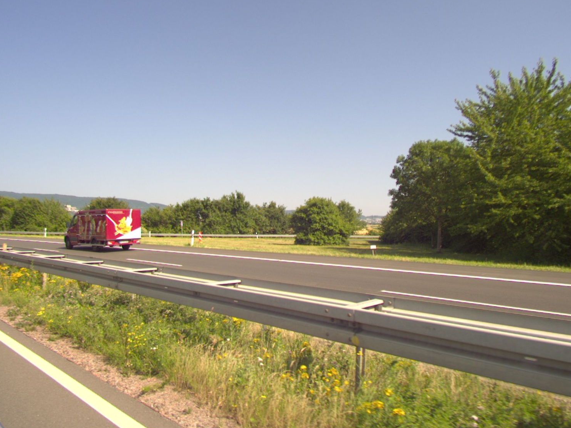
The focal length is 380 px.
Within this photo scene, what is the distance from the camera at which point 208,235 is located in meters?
70.9

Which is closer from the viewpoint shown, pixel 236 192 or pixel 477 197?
pixel 477 197

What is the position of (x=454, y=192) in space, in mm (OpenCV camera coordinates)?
(11196, -1408, 25732)

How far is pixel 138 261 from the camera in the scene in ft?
54.6

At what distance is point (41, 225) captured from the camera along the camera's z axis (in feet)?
237

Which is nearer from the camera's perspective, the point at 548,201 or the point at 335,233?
the point at 548,201

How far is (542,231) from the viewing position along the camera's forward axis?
20.9 metres

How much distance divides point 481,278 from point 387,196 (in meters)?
21.8

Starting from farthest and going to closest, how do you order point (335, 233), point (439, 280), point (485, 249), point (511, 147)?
point (335, 233), point (485, 249), point (511, 147), point (439, 280)

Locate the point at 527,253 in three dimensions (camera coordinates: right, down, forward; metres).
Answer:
(14.74, 2.33, 23.87)

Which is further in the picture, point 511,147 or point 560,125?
point 511,147

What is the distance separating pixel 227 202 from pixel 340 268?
2429 inches

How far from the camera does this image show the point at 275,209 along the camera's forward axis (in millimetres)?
75513

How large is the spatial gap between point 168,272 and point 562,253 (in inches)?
888

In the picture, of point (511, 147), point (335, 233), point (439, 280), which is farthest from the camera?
point (335, 233)

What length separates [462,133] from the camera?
25383mm

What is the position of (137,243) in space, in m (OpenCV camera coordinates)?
(-7.76, 1.51, 19.83)

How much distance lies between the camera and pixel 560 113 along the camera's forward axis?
21.1m

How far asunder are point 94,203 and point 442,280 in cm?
7277

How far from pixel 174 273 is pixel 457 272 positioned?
9.01 meters

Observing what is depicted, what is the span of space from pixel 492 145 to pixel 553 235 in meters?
7.02

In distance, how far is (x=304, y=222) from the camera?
4687 cm

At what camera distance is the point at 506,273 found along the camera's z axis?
11.7m
